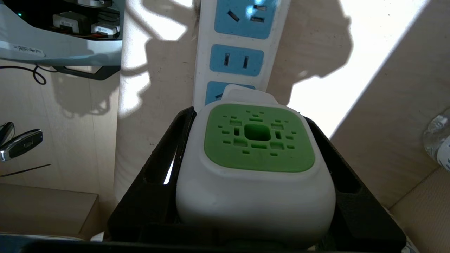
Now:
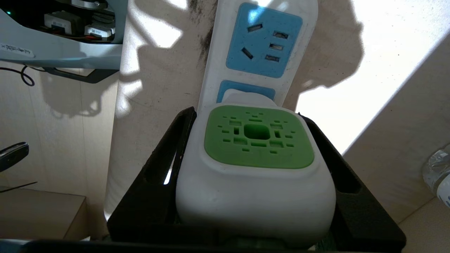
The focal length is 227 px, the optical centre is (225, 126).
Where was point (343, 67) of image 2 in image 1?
[334, 29]
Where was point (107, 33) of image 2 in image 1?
[113, 31]
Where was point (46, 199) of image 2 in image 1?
[61, 197]
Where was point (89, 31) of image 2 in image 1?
[95, 29]
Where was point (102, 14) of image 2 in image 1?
[108, 12]
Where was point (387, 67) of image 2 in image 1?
[378, 29]
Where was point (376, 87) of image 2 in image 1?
[369, 50]
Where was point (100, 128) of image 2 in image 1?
[109, 126]
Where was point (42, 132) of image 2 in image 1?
[54, 132]
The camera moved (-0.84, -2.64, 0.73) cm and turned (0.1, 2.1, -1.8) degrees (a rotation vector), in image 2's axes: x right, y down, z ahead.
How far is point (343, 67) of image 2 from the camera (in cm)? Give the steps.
In image 1: (334, 29)
Lens distortion: small
With the camera's turn undone = (334, 29) rotated by (-0.1, -2.1, 1.8) degrees = (327, 34)
Shift in y = 34 − 67 = -33 px
Pixels from centre = 34 − 126 = -92 px
Depth = (focal length × move down − pixels from centre × move ahead) ÷ shift = (227 × (-2.64) − (-92) × 0.73) ÷ (-33) = (-599.28 − (-67.16)) ÷ (-33) = -532.12 ÷ (-33) = 16.1 cm
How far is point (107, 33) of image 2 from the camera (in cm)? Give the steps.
In image 1: (113, 31)
Lens distortion: small
With the camera's turn undone = (113, 31) rotated by (-0.1, -2.1, 1.8) degrees = (106, 26)
Shift in y = 26 − 33 = -7 px, too small to triangulate
Depth ≈ 68.2 cm
